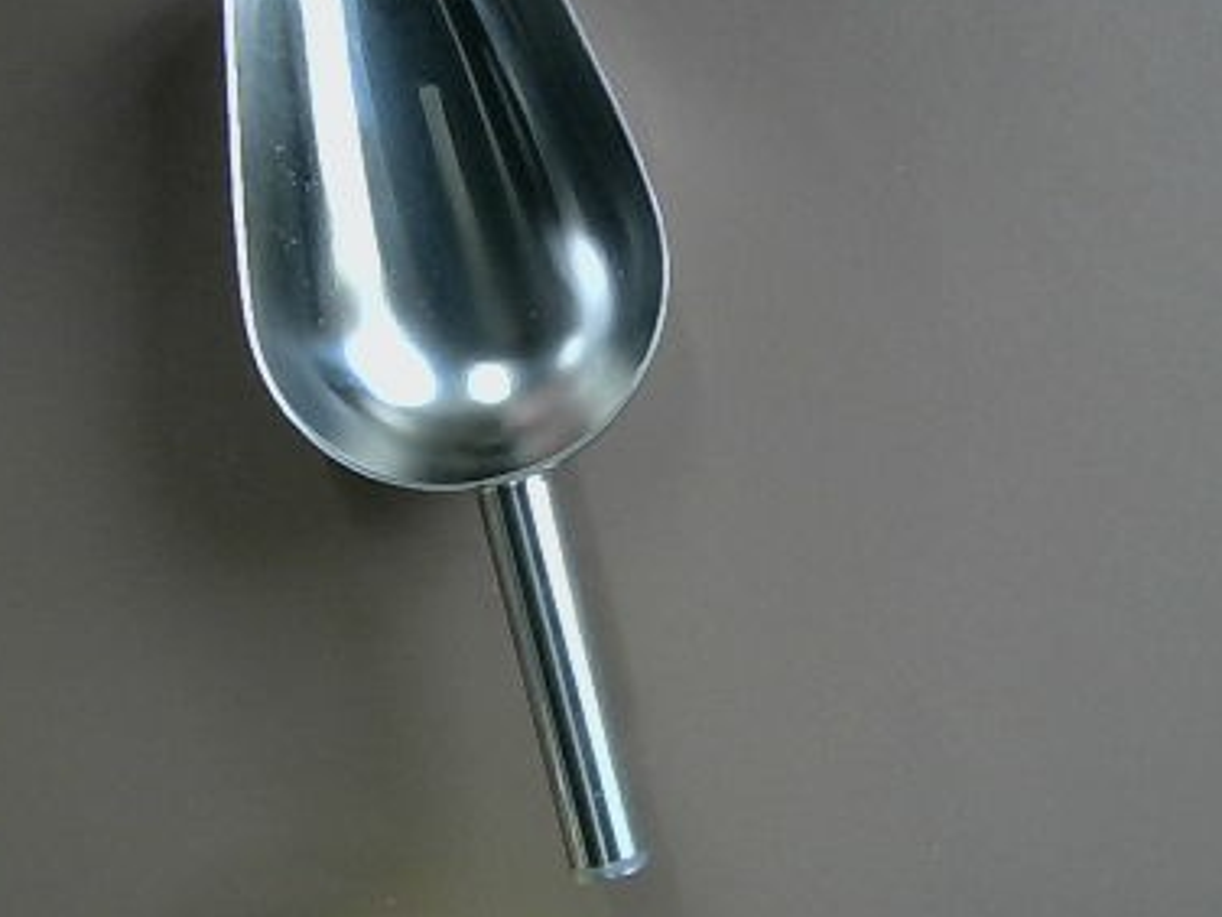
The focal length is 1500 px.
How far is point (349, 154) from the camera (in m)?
0.35
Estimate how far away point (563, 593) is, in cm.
34.4
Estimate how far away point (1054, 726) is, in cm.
40.1
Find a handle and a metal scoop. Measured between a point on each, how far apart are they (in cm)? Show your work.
Handle: pixel (521, 518), depth ≈ 34.1 cm
Metal scoop: pixel (450, 229), depth ≈ 35.6 cm
Offset across the image ≈ 7.1 cm
Depth offset = 35.6 - 34.1 = 1.5 cm
Distance = sqrt(offset across the image^2 + depth offset^2) = sqrt(7.1^2 + 1.5^2) = 7.3 cm
